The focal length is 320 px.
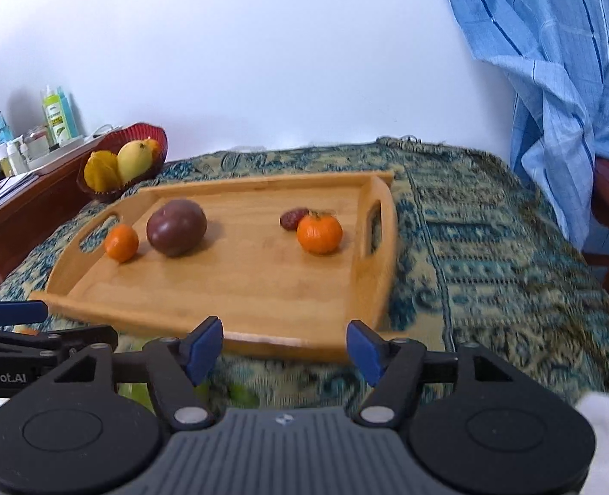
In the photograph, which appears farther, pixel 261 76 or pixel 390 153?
pixel 261 76

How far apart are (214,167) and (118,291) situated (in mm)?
334

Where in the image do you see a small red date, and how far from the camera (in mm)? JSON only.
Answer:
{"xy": [293, 218], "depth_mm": 312}

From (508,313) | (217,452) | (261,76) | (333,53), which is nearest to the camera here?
(217,452)

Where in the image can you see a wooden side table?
[11, 213]

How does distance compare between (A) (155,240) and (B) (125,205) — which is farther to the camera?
(B) (125,205)

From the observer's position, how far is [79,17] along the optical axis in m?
0.57

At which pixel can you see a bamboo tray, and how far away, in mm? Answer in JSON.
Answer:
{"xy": [247, 291], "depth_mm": 258}

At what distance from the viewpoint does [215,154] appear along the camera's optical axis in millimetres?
567

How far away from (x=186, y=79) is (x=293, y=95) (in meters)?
0.27

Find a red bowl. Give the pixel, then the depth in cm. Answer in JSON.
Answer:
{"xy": [112, 142], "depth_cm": 62.9}

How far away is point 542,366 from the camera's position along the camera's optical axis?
0.545 ft

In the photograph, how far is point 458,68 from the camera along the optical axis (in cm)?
54.4

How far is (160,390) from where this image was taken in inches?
2.51

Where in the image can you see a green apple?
[138, 393]

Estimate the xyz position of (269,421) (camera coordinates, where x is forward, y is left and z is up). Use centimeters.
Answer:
(5.5, 0.6, -3.4)

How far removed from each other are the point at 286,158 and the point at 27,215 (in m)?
0.54

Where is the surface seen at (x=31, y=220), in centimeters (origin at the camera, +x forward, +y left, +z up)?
(47.4, 55.5, 5.6)

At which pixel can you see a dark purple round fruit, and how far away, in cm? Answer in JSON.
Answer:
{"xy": [177, 227], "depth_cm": 29.2}

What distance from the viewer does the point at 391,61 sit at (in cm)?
57.0

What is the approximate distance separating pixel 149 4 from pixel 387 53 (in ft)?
1.94

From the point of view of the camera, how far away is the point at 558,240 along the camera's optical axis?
10.97 inches

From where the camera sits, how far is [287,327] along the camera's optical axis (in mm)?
221
